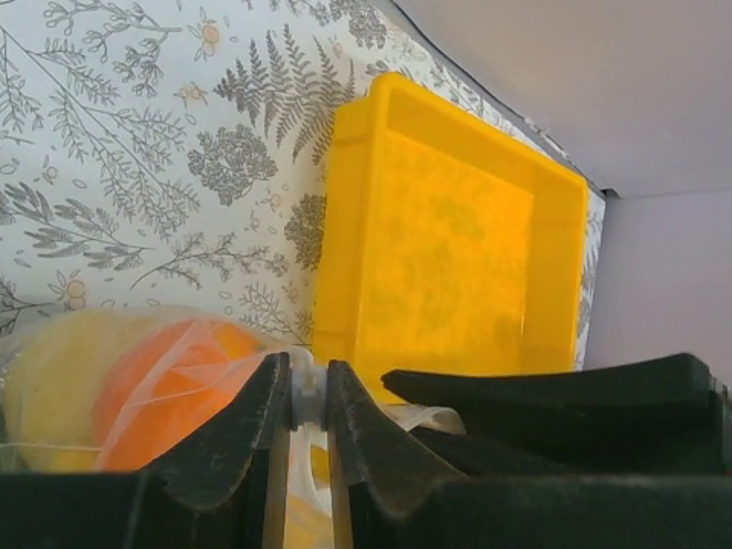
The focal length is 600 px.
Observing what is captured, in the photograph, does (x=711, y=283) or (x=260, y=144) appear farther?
(x=711, y=283)

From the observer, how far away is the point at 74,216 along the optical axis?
1.092 ft

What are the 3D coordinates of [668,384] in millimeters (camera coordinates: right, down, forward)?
(108, 40, 223)

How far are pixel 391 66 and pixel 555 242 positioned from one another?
0.994 ft

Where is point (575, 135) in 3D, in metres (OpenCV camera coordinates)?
(0.260, -0.173, 0.778)

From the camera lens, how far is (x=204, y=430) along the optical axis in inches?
3.61

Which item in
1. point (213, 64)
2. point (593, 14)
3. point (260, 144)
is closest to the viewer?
point (213, 64)

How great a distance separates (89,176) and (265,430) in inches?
11.73

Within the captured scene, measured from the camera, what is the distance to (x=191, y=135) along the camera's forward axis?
0.390 m

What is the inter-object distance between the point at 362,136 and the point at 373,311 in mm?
157

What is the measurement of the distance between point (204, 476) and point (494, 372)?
2.102 feet

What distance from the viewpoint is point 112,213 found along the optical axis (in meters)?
0.350

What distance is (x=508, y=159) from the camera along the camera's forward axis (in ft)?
2.009

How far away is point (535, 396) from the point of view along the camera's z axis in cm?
24.5

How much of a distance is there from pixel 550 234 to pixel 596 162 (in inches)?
7.69

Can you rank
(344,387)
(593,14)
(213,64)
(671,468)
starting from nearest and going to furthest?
(344,387) → (671,468) → (213,64) → (593,14)

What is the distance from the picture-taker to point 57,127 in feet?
1.066

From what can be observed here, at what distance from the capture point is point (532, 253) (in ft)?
2.405

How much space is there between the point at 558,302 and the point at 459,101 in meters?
0.257

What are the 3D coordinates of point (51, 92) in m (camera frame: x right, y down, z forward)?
(-0.175, -0.102, 0.322)

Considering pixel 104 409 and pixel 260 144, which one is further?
pixel 260 144

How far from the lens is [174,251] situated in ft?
1.255

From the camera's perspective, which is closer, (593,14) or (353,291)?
(353,291)
